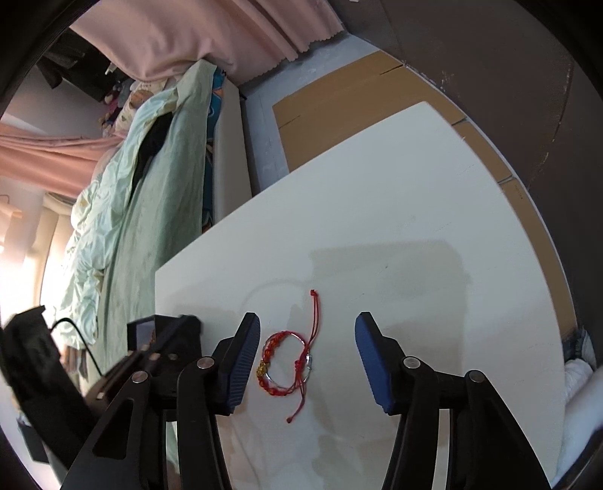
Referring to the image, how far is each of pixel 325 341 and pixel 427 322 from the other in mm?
75

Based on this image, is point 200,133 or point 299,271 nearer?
point 299,271

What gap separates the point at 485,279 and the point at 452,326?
37mm

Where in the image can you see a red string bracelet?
(290, 354)

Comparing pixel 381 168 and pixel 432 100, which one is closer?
pixel 381 168

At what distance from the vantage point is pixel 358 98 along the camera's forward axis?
2.513ft

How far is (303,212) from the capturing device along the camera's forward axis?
0.664 feet

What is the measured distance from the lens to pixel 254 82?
126.2 cm

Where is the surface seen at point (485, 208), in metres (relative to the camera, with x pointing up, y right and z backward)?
(0.035, 0.123, -0.120)

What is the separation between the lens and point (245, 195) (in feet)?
2.373

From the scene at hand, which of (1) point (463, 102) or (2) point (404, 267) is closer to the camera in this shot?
(2) point (404, 267)

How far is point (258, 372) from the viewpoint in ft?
0.613

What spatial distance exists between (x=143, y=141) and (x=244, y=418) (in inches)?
29.69

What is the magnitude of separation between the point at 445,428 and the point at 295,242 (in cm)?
19.0

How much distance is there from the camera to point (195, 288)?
0.261 m

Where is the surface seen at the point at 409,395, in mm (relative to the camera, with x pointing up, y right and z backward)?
(-48, 36, -65)

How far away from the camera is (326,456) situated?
13.6cm

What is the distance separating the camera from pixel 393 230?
156 millimetres
